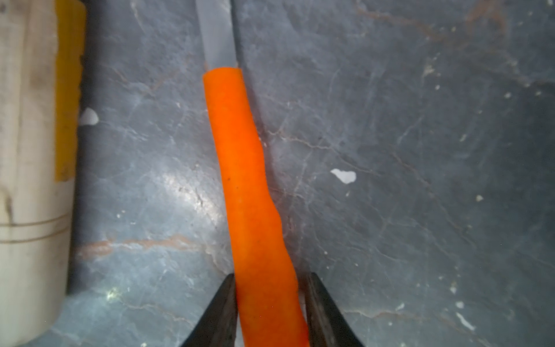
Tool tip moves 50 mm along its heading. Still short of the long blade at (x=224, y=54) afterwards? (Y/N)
N

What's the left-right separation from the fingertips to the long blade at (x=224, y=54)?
2.1 cm left

